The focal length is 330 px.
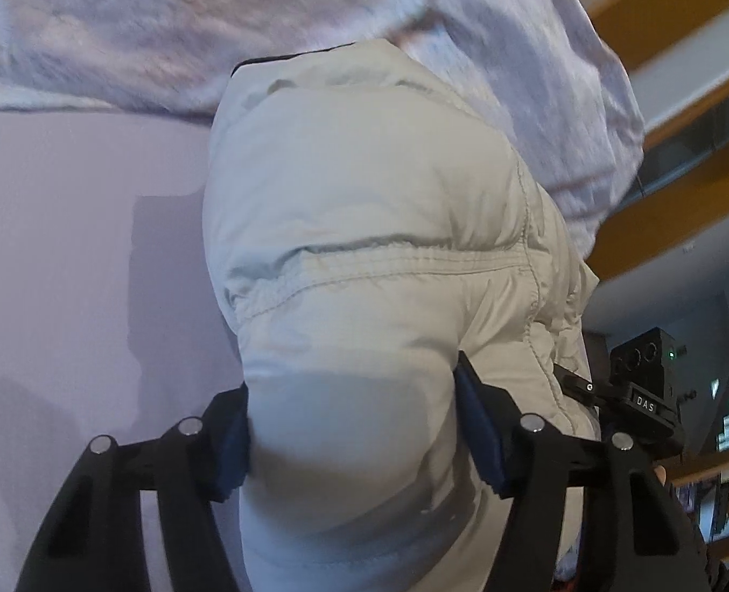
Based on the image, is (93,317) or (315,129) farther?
(93,317)

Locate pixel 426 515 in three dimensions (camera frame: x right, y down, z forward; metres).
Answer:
(0.019, 0.070, 0.087)

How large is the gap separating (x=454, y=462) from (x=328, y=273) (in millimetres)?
72

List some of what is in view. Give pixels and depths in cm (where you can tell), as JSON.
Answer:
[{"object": "cream quilted puffer jacket", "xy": [375, 229], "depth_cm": 9.6}, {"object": "fuzzy lilac-pink blanket", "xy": [203, 8]}]

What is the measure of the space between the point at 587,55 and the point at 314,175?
17.41 inches

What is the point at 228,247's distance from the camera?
3.98 inches

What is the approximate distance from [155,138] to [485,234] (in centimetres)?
23.9

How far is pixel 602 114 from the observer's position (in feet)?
1.03

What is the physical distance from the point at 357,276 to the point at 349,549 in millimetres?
85

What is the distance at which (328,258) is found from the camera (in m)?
0.10

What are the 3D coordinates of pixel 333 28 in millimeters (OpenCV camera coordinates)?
(-25, -222, 208)

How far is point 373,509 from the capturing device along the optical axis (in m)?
0.08

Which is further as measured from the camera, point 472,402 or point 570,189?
point 570,189

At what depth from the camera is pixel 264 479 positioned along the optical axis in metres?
0.09

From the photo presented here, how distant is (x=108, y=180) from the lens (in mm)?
154

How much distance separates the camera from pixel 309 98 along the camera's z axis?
104mm

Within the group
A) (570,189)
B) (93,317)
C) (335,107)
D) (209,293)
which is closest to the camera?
(335,107)

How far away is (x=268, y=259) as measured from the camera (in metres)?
0.10
